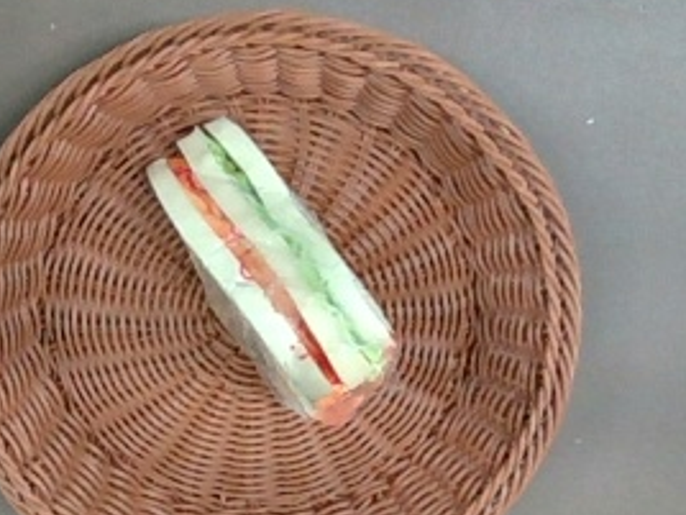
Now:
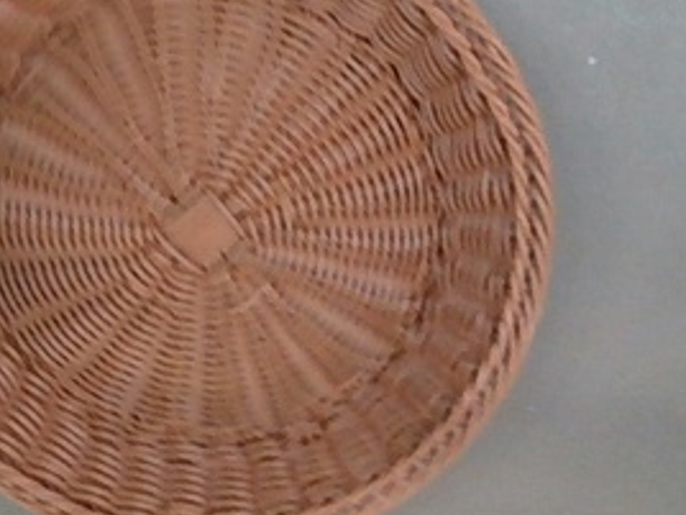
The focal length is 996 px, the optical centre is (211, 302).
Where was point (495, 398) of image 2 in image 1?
[547, 437]
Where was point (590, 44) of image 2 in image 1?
[586, 107]
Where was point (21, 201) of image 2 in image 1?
[91, 312]
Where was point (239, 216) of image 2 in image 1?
hidden
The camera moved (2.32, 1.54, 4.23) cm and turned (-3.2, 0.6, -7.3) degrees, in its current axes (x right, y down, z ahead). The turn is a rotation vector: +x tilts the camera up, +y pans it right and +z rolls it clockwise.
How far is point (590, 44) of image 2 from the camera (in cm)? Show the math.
In image 1: (586, 107)
Lens distortion: small
Corrected for the turn = (586, 107) rotated by (3.2, -0.6, 7.3) degrees = (604, 99)
Disparity in y = 99 - 44 = 55 px
Pixels from centre = 99 - 302 = -203 px
Depth = (focal length * move down - pixels from centre * move ahead) / disparity = (996 * 1.54 - (-203) * 4.23) / 55 = (1533.84 - (-858.69)) / 55 = 2392.53 / 55 = 43.5 cm
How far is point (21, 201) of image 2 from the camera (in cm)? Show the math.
In image 1: (91, 312)
Lens distortion: small
Corrected for the turn = (91, 312) rotated by (3.2, -0.6, 7.3) degrees = (83, 240)
Disparity in x = 83 - 21 = 62 px
Pixels from centre = 83 - 211 = -128 px
Depth = (focal length * move right - pixels from centre * move ahead) / disparity = (996 * 2.32 - (-128) * 4.23) / 62 = (2310.72 - (-541.44)) / 62 = 2852.16 / 62 = 46.0 cm
